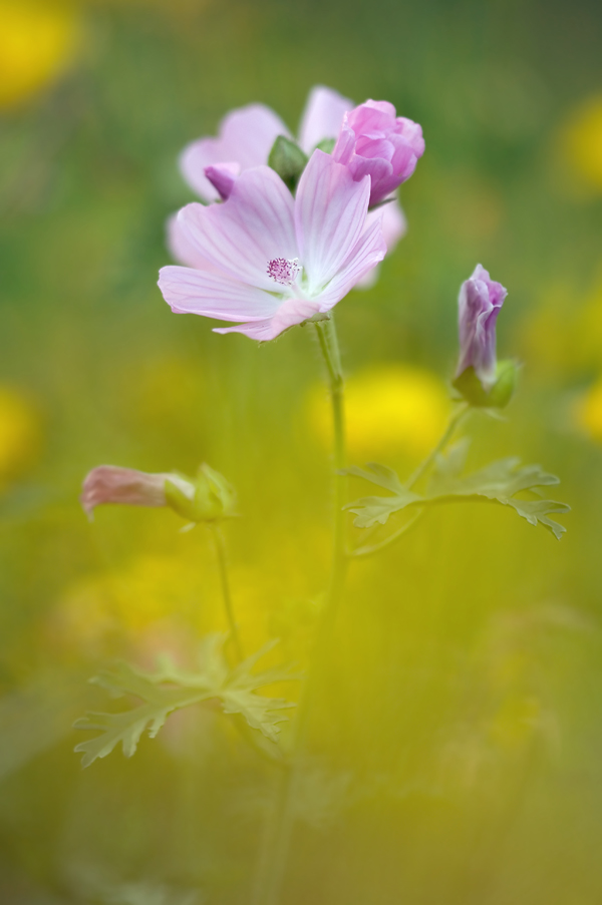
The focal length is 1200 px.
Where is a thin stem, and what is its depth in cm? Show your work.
Position in the image: (339, 458)
Opposite edges: (333, 317), (333, 620)
Apparent size = 620 - 317 = 303 px
True size ≈ 5.6 cm
Depth = focal length · true size / apparent size = 1200 · 5.6 / 303 = 22.2 cm
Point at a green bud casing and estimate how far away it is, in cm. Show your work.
Position in the image: (202, 496)
Opposite edges: (166, 494), (235, 497)
Apparent size = √((235 - 166)² + (497 - 494)²) = 69 px
True size ≈ 1.3 cm
Depth = focal length · true size / apparent size = 1200 · 1.3 / 69 = 22.6 cm
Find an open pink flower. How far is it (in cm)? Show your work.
Position in the image: (254, 151)
Opposite edges: (186, 177), (396, 199)
Apparent size = √((396 - 186)² + (199 - 177)²) = 211 px
True size ≈ 4.4 cm
Depth = focal length · true size / apparent size = 1200 · 4.4 / 211 = 25.0 cm
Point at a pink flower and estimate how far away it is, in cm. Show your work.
Position in the image: (275, 249)
Opposite edges: (167, 299), (367, 206)
Apparent size = √((367 - 167)² + (299 - 206)²) = 221 px
True size ≈ 4.0 cm
Depth = focal length · true size / apparent size = 1200 · 4.0 / 221 = 21.7 cm
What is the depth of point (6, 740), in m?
0.29
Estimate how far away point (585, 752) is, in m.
0.33
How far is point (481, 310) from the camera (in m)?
0.22
